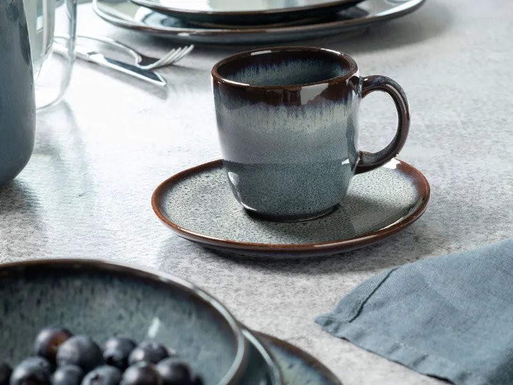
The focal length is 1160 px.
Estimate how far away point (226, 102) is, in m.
0.624
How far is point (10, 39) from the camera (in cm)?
67.4
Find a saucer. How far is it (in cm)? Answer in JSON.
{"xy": [320, 236], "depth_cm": 62.4}
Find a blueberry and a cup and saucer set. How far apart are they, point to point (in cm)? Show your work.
Blueberry: pixel (80, 353), depth: about 46.4 cm
Cup and saucer set: pixel (294, 162), depth: about 62.3 cm
Offset across the image: about 12.1 cm
Depth offset = 62.3 - 46.4 = 15.9 cm
Distance = sqrt(offset across the image^2 + depth offset^2) = sqrt(12.1^2 + 15.9^2) = 20.0 cm
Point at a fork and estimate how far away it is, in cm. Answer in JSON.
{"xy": [142, 58], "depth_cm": 101.2}
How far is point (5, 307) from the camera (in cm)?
48.6
